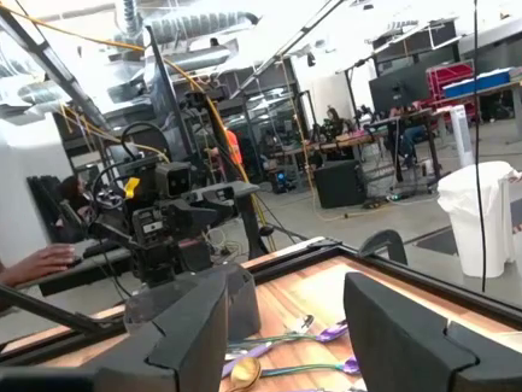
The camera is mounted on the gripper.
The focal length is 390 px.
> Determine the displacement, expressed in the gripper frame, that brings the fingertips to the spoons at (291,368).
right 1.2 inches; down 11.1 inches; forward 11.3 inches
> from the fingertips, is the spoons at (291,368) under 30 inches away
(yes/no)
yes
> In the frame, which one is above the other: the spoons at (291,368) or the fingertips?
the fingertips
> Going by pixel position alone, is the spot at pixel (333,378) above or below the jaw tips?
below
